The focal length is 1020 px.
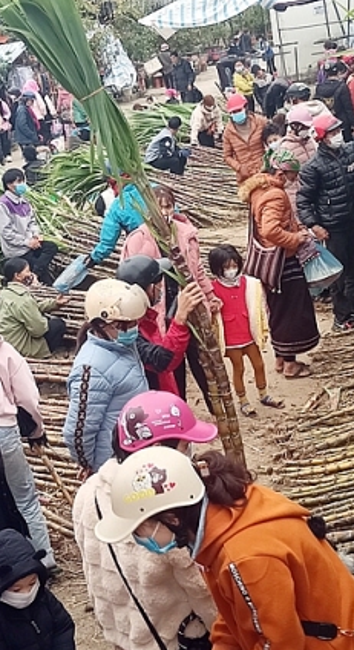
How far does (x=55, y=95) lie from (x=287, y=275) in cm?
1475

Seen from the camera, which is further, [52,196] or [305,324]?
[52,196]

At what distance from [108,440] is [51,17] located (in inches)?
60.8

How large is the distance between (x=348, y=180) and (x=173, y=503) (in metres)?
4.62

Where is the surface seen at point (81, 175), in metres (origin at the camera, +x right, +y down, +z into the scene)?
(-1.03, -1.62, 11.14)

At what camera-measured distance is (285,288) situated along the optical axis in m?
6.19

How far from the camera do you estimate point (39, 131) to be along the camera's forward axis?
1706 centimetres

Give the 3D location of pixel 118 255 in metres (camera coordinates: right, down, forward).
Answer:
(-0.48, -0.57, 8.46)

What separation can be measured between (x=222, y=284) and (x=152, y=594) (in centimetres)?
335

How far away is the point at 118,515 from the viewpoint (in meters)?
2.28

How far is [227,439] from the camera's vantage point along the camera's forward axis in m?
4.43

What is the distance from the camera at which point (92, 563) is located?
265 cm

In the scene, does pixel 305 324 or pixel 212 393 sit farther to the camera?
pixel 305 324

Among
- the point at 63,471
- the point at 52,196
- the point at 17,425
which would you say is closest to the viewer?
the point at 17,425

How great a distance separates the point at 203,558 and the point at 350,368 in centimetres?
381

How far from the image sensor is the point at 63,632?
289cm

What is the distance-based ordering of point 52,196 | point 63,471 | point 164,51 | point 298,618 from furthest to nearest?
point 164,51
point 52,196
point 63,471
point 298,618

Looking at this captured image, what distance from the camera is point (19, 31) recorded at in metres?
3.52

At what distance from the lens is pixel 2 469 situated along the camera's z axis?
3.58m

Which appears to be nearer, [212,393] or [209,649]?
[209,649]

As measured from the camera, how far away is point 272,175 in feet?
20.2

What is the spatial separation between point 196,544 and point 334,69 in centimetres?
1270

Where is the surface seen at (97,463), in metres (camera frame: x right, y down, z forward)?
(-0.31, 0.54, 3.94)
